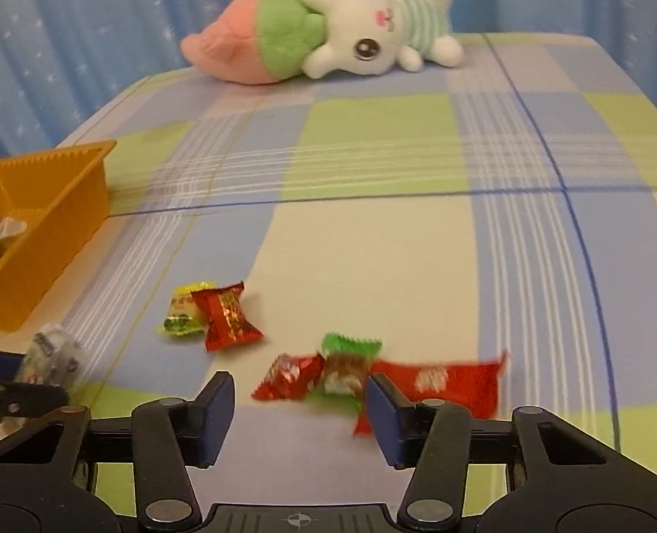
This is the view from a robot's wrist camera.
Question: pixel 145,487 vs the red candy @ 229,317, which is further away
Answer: The red candy @ 229,317

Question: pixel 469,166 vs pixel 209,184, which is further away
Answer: Pixel 209,184

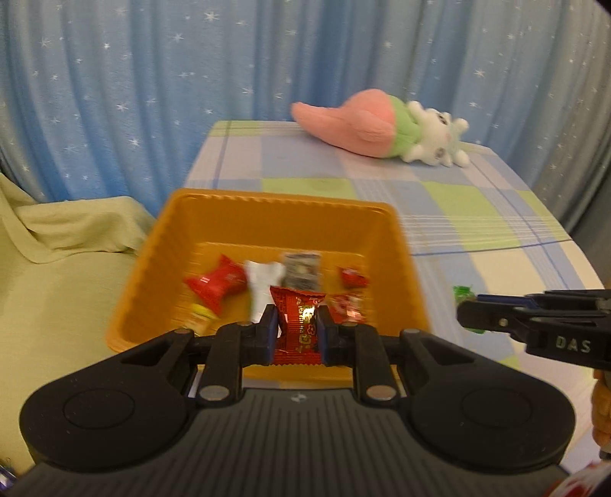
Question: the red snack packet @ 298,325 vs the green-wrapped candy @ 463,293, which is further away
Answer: The green-wrapped candy

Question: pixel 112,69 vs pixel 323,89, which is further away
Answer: Pixel 323,89

